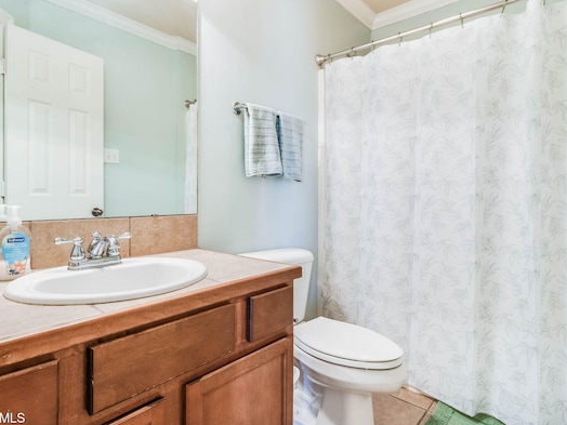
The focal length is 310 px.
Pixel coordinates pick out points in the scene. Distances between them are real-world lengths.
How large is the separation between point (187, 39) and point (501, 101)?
1.41 m

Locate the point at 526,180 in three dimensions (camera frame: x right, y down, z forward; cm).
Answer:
(104, -14, 138)

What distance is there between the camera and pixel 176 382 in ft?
2.20

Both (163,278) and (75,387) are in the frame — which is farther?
(163,278)

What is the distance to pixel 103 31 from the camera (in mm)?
1078

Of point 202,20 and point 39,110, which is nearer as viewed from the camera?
point 39,110

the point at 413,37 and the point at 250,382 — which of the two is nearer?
the point at 250,382

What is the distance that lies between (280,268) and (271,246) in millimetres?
718

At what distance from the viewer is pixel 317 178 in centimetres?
198

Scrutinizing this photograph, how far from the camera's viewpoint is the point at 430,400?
64.9 inches

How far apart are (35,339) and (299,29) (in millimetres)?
1857

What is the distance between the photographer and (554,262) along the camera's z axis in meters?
1.37

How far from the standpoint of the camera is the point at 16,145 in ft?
2.96

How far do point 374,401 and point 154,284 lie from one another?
132 cm

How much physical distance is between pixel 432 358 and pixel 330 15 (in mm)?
2071

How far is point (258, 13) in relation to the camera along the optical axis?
1552mm

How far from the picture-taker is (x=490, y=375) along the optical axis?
152 centimetres

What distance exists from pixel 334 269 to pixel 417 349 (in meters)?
0.59

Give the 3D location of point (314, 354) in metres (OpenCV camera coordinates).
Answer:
(0.12, 0.56, 1.25)

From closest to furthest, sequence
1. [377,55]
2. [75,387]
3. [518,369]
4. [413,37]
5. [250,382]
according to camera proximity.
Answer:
[75,387], [250,382], [518,369], [377,55], [413,37]

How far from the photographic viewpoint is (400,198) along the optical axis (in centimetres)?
169

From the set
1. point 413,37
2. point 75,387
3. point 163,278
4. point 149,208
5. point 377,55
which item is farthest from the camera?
point 413,37

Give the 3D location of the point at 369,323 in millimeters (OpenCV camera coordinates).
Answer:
(486, 632, 1811)
